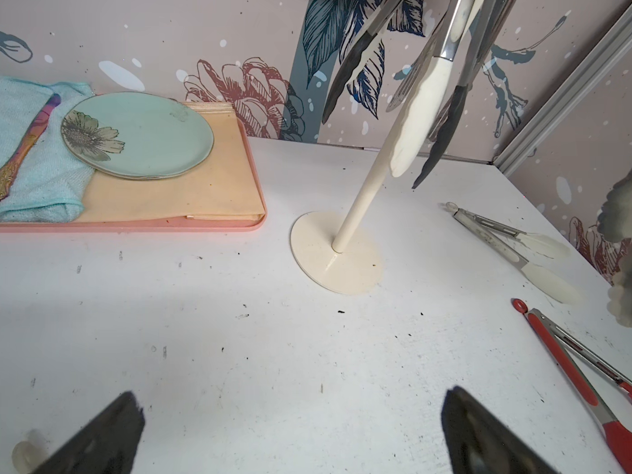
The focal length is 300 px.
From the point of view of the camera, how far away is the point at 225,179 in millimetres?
437

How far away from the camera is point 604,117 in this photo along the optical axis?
723mm

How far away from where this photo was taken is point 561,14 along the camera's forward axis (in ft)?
2.16

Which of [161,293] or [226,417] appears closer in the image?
[226,417]

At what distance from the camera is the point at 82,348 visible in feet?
0.82

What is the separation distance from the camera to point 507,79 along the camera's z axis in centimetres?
75.1

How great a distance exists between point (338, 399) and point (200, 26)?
0.52 m

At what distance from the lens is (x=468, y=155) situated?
0.89 meters

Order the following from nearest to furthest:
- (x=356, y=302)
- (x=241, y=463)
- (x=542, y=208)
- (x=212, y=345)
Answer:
(x=241, y=463)
(x=212, y=345)
(x=356, y=302)
(x=542, y=208)

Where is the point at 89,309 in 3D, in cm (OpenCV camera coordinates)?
(-21.9, 6.5, 27.1)

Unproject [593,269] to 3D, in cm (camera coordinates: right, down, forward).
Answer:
(55.9, 6.2, 67.6)

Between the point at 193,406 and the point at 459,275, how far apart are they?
0.42 meters

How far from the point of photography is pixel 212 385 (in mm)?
274

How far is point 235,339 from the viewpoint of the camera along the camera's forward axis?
0.31 m

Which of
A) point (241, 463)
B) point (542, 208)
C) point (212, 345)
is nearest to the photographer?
point (241, 463)

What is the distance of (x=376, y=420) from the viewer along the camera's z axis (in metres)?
0.31

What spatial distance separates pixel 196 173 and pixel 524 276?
0.58 m

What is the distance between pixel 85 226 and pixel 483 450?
0.39m

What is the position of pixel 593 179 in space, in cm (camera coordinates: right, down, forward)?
(61.6, -12.2, 74.2)

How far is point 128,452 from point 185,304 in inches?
9.44

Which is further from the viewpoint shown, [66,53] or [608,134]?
[608,134]

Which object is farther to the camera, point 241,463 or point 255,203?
point 255,203

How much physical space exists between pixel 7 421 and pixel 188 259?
0.626 ft
